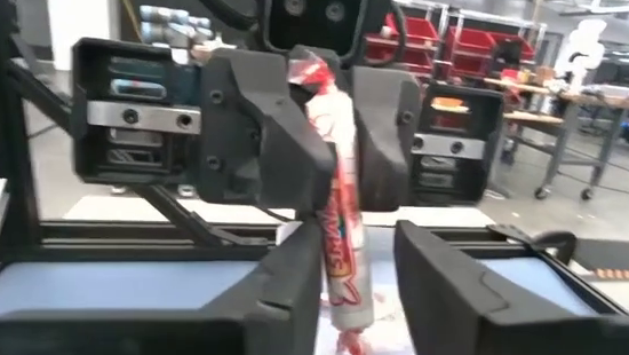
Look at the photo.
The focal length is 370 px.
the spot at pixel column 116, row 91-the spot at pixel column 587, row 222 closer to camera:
the spot at pixel column 116, row 91
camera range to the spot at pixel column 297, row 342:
0.07m
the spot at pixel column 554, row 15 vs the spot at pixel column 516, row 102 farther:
the spot at pixel column 554, row 15
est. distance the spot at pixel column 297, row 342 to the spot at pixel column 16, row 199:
0.49m
